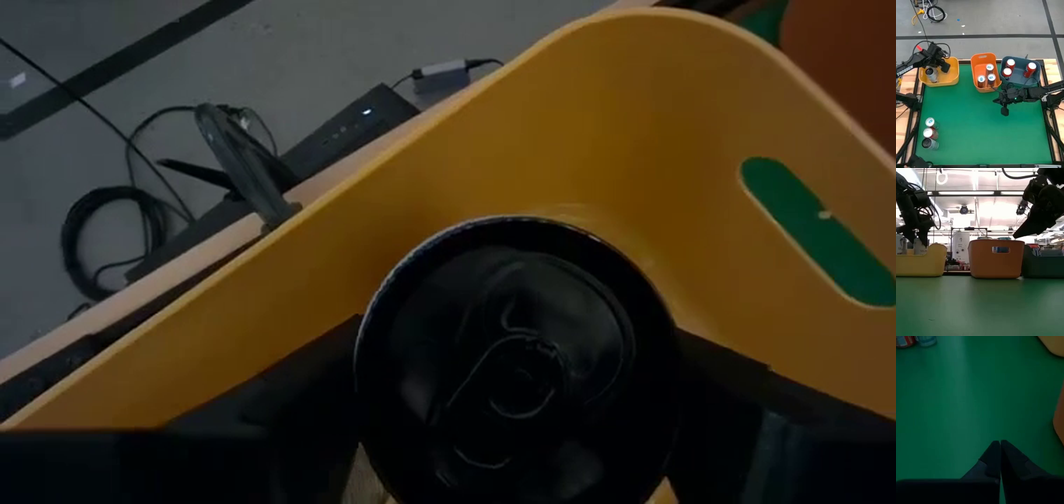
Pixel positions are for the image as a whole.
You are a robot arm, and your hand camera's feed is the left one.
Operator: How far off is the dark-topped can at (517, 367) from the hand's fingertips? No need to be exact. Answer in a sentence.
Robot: The dark-topped can at (517, 367) lies roughly 0.03 m from the fingertips.
